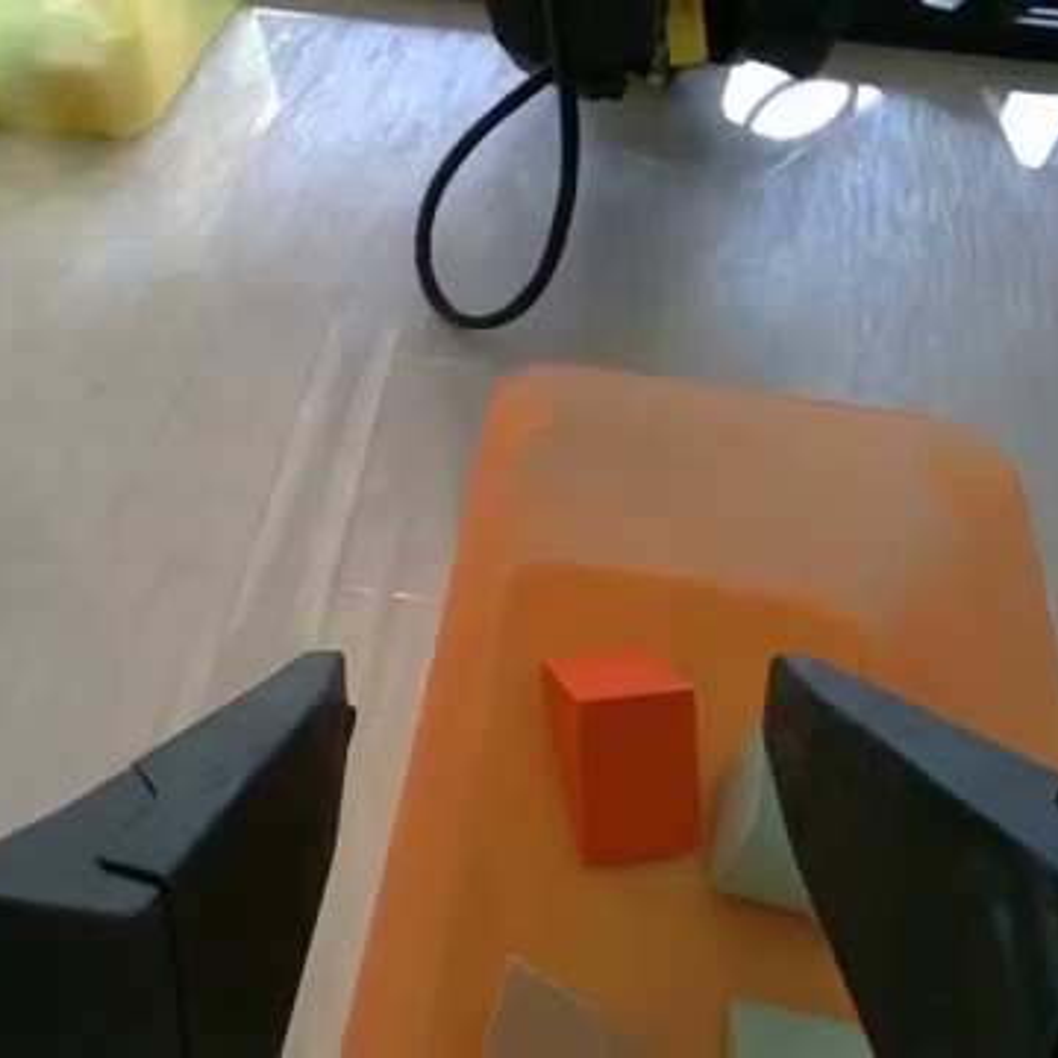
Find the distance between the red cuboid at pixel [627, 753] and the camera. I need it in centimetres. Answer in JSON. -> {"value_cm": 22.5}
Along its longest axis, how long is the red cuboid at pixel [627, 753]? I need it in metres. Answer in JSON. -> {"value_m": 0.050}
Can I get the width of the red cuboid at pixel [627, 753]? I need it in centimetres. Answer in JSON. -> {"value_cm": 3.2}
